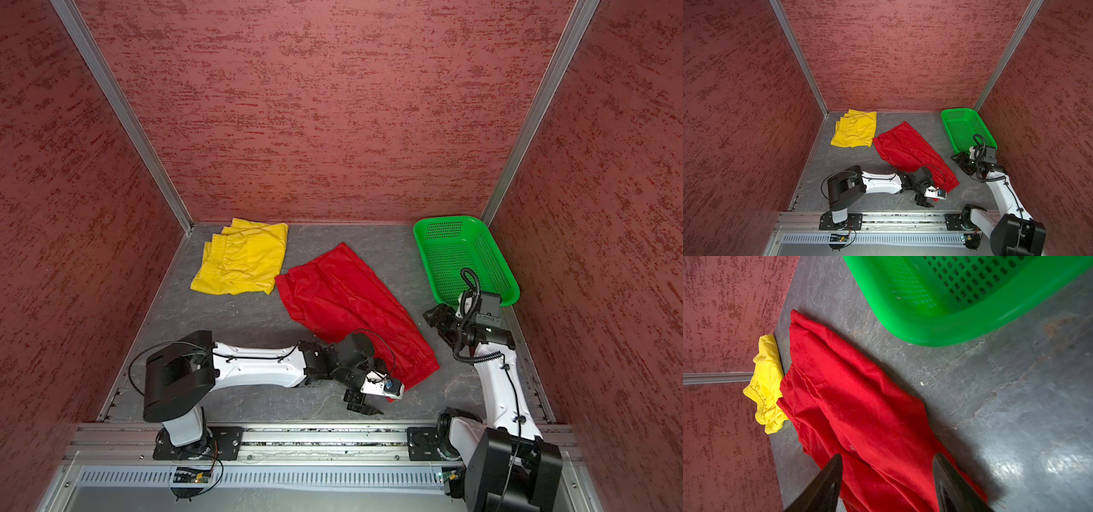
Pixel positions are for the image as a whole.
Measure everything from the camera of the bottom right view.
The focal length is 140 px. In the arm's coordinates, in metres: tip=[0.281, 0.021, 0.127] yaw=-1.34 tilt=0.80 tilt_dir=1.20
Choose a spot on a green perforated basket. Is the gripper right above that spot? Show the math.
Green perforated basket: at (927, 329)
Where the gripper would land: (942, 419)
Gap right in the picture ≈ 0.021 m, after correcting for the viewing angle (in raw pixels, the point is left of the landing spot)
Gap up in the picture ≈ 0.080 m
Picture right, in the arm's axes = (cos(yaw), sin(yaw)) = (cos(-1.34), sin(-1.34)) = (0.229, -0.973)
Picture up, in the arm's axes = (-sin(yaw), cos(yaw)) = (0.973, 0.229)
Move = gap right · picture right + gap up · picture up = 0.021 · (0.229, -0.973) + 0.080 · (0.973, 0.229) = (0.083, -0.002) m
Target = tip + move = (0.281, 0.021) + (0.083, -0.002) = (0.364, 0.019) m
Length of the move = √(0.083² + (-0.002)²) = 0.083 m
Lined up (within 0.02 m)? 0.083 ≥ 0.02, so no
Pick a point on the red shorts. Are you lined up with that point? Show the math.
Red shorts: at (860, 400)
Where the gripper would land: (942, 419)
Gap right in the picture ≈ -0.115 m
Gap up in the picture ≈ 0.015 m
Picture right, in the arm's axes = (cos(yaw), sin(yaw)) = (cos(-1.34), sin(-1.34)) = (0.229, -0.973)
Picture up, in the arm's axes = (-sin(yaw), cos(yaw)) = (0.973, 0.229)
Move = gap right · picture right + gap up · picture up = -0.115 · (0.229, -0.973) + 0.015 · (0.973, 0.229) = (-0.012, 0.115) m
Target = tip + move = (0.281, 0.021) + (-0.012, 0.115) = (0.269, 0.136) m
Length of the move = √((-0.012)² + 0.115²) = 0.116 m
Lined up (within 0.02 m)? 0.116 ≥ 0.02, so no
